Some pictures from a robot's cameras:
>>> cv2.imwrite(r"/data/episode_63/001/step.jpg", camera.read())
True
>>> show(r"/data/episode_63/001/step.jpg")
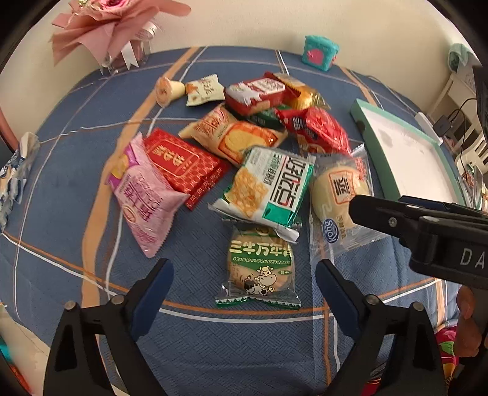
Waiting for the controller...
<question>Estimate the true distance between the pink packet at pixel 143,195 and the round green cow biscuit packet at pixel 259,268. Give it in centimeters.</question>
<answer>10.0</answer>
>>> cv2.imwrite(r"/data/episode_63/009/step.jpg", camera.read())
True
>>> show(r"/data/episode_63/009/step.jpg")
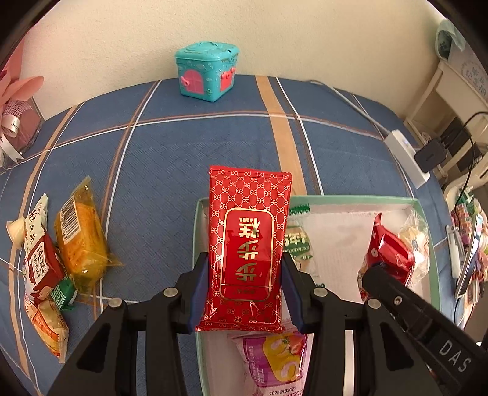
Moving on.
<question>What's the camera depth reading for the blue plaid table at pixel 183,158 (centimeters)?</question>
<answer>19.7</answer>
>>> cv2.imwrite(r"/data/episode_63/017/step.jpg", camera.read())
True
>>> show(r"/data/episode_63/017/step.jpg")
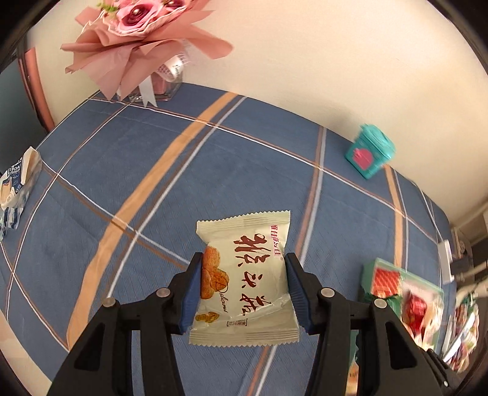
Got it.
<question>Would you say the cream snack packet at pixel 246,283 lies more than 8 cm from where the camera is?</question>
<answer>Yes.</answer>
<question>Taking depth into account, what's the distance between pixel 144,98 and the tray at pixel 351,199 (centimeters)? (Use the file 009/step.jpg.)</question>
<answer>34.4</answer>
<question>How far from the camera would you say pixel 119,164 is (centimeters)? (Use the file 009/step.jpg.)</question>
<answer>18.8</answer>
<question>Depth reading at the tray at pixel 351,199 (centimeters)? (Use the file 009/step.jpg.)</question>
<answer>17.0</answer>
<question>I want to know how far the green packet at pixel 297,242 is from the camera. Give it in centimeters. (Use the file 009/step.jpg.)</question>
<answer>14.6</answer>
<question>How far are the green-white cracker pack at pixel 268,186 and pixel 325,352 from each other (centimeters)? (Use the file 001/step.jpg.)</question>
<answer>14.8</answer>
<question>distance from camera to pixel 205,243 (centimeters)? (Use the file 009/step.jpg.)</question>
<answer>15.1</answer>
